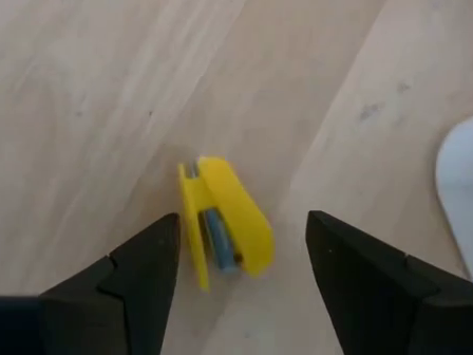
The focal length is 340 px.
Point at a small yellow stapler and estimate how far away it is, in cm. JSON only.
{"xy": [225, 221], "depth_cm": 10.7}
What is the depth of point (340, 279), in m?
0.083
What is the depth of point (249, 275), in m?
0.119
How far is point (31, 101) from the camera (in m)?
0.104
